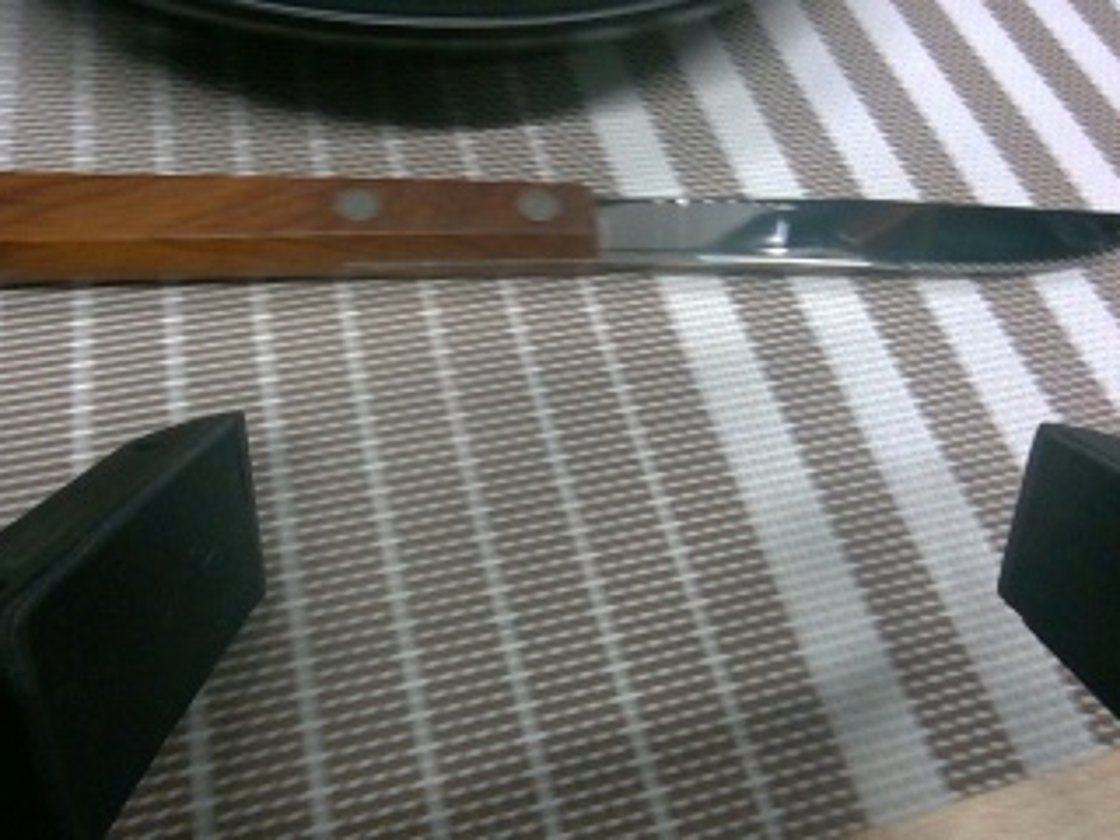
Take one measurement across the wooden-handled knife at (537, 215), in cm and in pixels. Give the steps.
Physical span: about 1.4 cm
Endpoints: (537, 183), (537, 271)
Span in pixels = 271 - 183 = 88 px
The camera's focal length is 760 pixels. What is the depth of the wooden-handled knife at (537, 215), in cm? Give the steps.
Distance from the camera = focal length * physical span / span in pixels = 760 * 1.4 / 88 = 12.1 cm
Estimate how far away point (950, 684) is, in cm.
10.2
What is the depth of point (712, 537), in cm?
10.8
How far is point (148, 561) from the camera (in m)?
0.07
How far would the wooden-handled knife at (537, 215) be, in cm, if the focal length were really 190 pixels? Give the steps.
Distance from the camera = focal length * physical span / span in pixels = 190 * 1.4 / 88 = 3.0 cm
